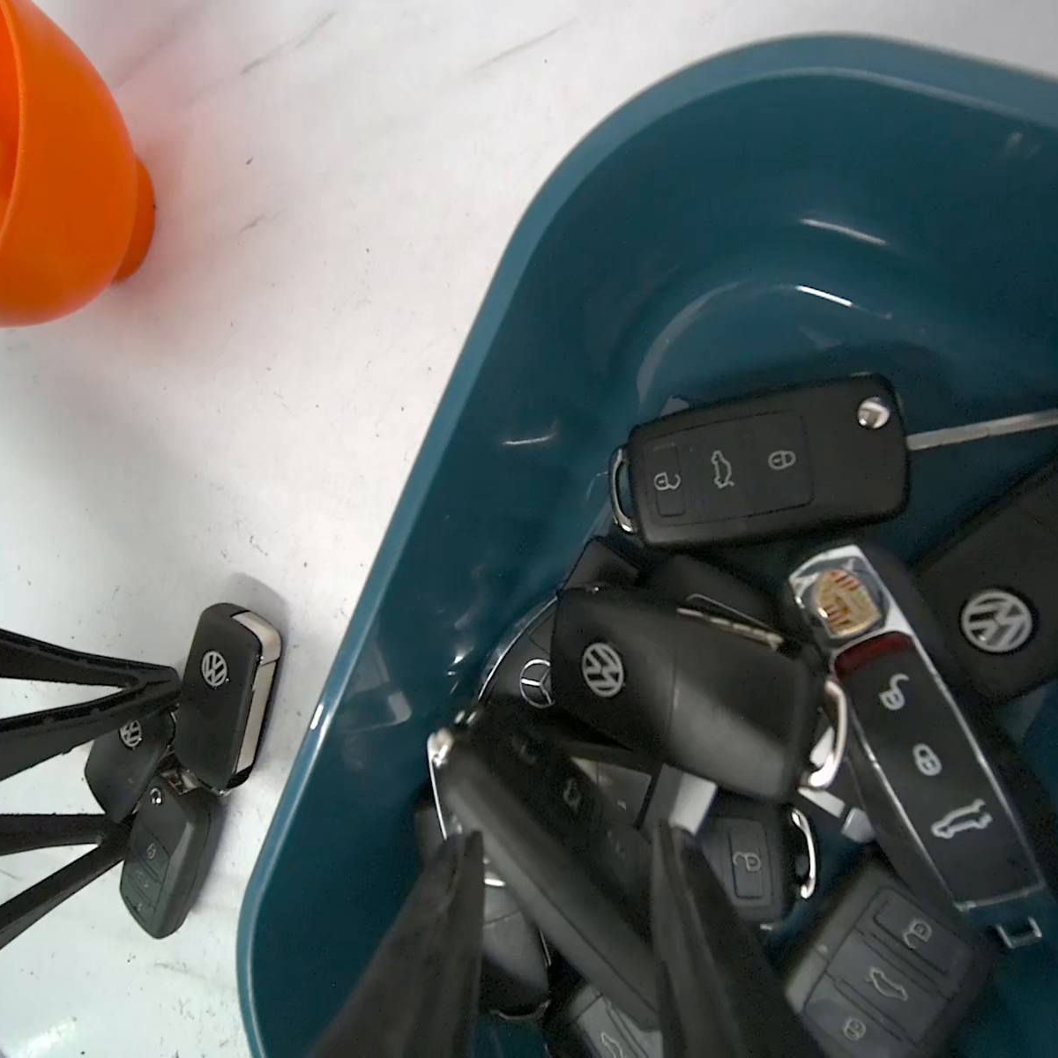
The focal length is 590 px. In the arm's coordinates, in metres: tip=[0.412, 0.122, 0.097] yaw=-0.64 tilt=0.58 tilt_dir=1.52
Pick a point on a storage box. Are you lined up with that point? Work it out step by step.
Storage box: at (974, 164)
Going straight down, the gripper lands at: (636, 754)
Offset right in the picture: about 0.061 m
Offset up in the picture: about 0.105 m
Picture right, in the arm's axes = (cos(yaw), sin(yaw)) = (cos(-0.64), sin(-0.64)) = (0.802, -0.597)
Picture up, in the arm's axes = (-sin(yaw), cos(yaw)) = (0.597, 0.802)
Move = offset right * picture right + offset up * picture up = 0.061 * (0.802, -0.597) + 0.105 * (0.597, 0.802) = (0.112, 0.048) m
Goal = tip + move = (0.412, 0.122) + (0.112, 0.048) = (0.524, 0.170) m
Distance to move = sqrt(0.112^2 + 0.048^2) = 0.122 m
Lined up (within 0.02 m)? 0.122 >= 0.02, so no
